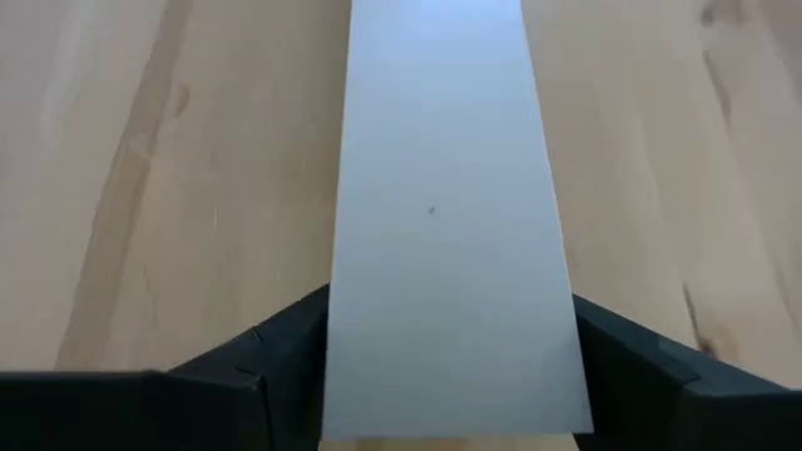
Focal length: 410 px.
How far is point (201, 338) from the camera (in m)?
0.14
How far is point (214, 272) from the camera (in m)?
0.15
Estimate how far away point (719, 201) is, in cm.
18.0
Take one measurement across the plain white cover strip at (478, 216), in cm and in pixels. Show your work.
Physical size ≈ 4.8 cm
Edge pixels: (338, 220), (557, 214)
Size in pixels = √((557 − 338)² + (220 − 214)²) = 219 px
